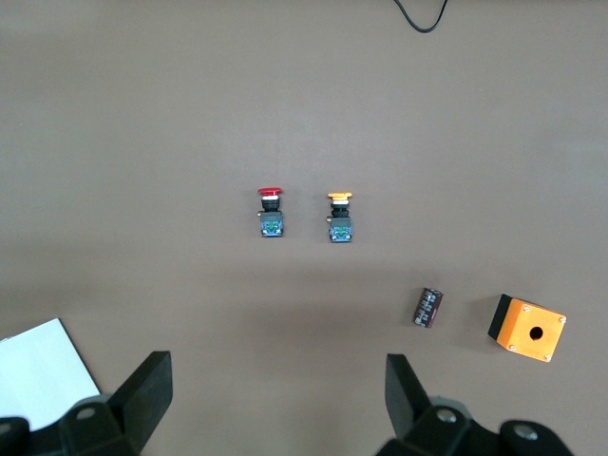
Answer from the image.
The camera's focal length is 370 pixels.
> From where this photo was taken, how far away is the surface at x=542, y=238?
24.1 in
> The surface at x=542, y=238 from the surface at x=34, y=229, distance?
34.1 in
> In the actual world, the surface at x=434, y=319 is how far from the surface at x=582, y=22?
21.0 in
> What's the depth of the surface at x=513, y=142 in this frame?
23.5 in
